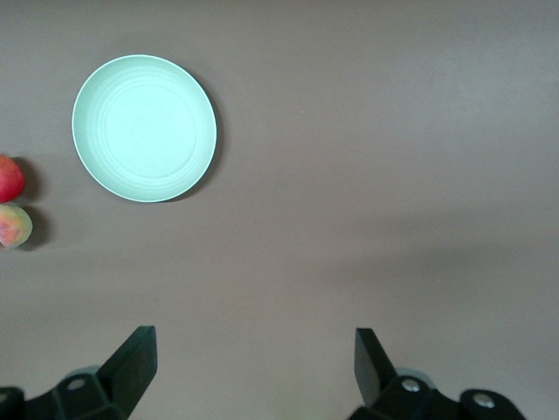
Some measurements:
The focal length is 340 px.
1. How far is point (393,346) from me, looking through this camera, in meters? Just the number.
0.631
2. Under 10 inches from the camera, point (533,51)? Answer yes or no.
No.
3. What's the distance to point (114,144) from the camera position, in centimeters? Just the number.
55.1
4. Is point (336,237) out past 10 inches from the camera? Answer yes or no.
Yes.
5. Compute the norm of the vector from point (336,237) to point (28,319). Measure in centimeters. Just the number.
57.5
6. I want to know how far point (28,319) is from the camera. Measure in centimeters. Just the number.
60.6
